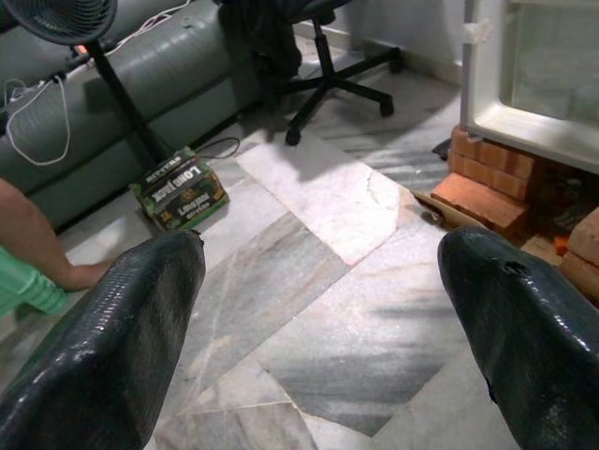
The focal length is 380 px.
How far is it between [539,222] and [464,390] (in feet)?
1.381

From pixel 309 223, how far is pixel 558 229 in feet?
1.964

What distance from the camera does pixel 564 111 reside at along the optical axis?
73.3 centimetres

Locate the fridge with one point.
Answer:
(534, 75)

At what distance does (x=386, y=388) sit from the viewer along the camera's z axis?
28.94 inches

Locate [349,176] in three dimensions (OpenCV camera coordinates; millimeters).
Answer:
(149, -149, 1167)

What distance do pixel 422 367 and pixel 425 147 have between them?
676 mm

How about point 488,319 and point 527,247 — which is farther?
point 527,247

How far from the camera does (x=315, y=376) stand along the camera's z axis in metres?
0.788

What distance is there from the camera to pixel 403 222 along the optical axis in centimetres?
98.6

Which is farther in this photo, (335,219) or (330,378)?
(335,219)

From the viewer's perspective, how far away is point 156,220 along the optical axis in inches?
46.21

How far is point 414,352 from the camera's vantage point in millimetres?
764

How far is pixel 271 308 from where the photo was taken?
927 mm

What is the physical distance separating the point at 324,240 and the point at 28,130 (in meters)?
0.952

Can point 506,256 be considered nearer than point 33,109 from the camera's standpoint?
Yes

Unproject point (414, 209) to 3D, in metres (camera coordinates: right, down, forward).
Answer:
(0.300, -0.042, 1.006)

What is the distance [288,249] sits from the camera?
1.039 metres
